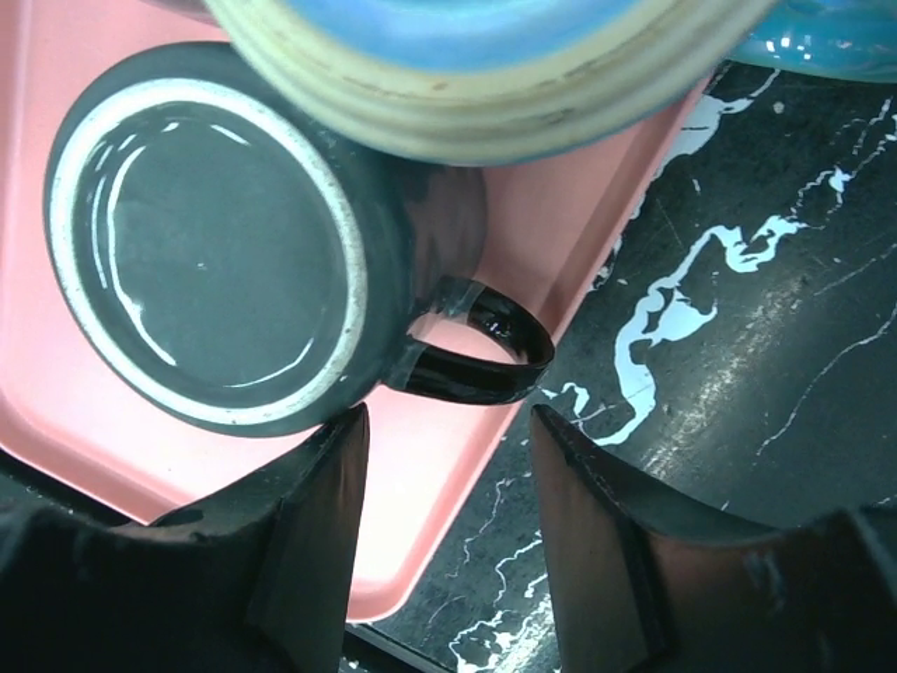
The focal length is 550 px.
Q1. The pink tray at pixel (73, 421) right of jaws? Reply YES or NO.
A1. NO

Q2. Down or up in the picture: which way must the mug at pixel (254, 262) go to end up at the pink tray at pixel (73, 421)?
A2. down

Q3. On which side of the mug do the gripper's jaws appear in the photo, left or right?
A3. right

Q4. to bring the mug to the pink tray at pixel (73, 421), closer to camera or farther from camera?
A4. farther

